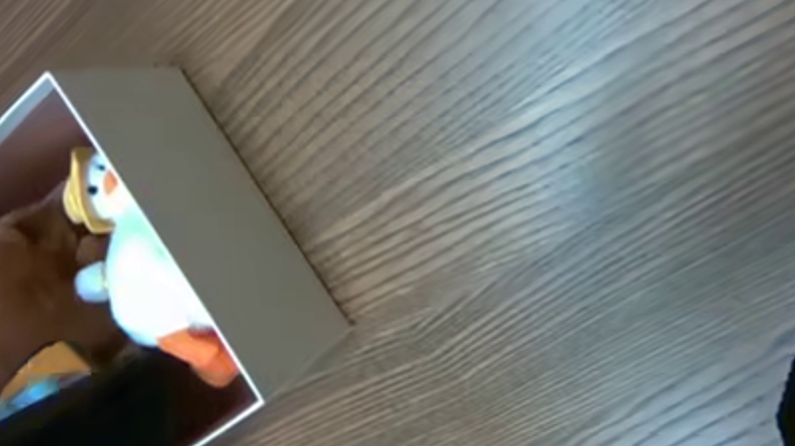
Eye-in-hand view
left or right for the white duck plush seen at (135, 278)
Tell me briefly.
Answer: Pretty sure it's left.
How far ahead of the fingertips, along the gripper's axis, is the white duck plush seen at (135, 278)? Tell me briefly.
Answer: 208 mm more.
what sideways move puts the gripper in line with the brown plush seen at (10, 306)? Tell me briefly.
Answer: Approximately 261 mm left.
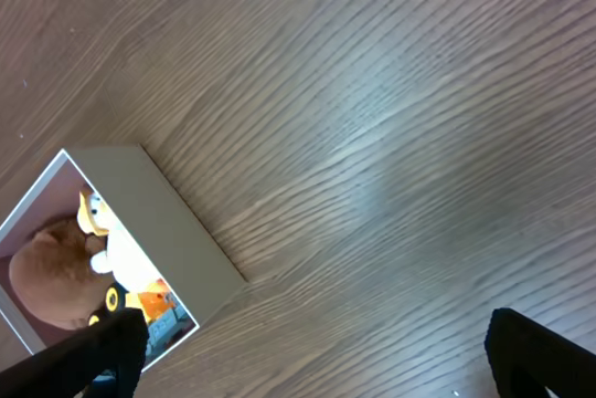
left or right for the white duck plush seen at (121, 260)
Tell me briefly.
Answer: Pretty sure it's left.
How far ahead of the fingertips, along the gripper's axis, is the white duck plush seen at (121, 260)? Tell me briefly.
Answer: 207 mm more.
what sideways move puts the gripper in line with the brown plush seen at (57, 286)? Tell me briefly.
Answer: Approximately 256 mm left.
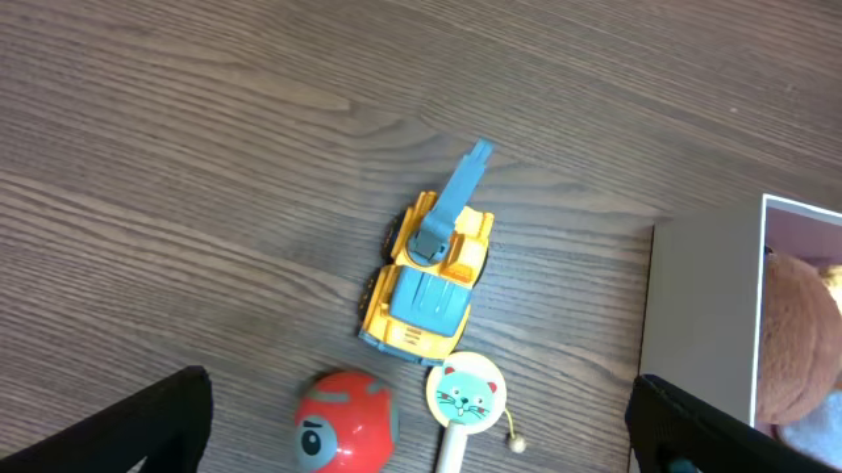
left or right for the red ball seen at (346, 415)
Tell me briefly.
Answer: Pretty sure it's left.
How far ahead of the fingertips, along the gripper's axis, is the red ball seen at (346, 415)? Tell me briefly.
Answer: 86 mm more.
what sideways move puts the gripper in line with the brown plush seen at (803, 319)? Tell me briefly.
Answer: Approximately 215 mm right.
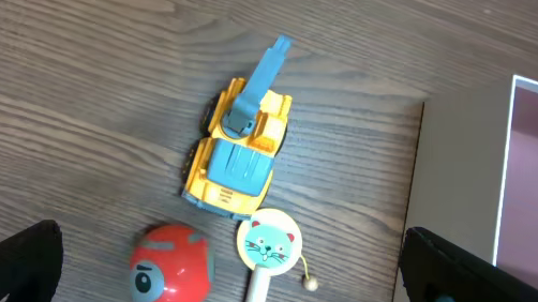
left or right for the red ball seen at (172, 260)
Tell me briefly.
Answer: Pretty sure it's left.
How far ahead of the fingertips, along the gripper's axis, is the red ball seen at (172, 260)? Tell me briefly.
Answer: 86 mm more.
